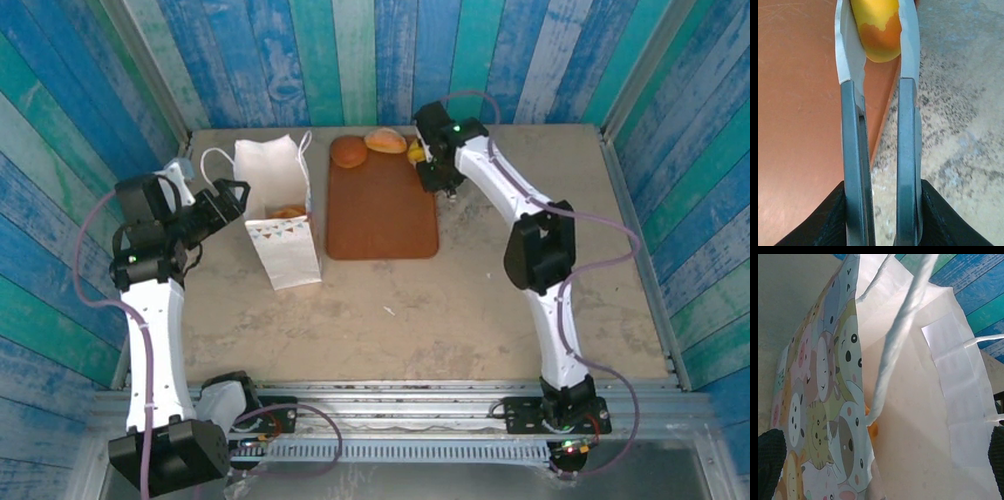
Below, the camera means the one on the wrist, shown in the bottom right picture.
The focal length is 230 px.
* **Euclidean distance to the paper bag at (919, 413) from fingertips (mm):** 170
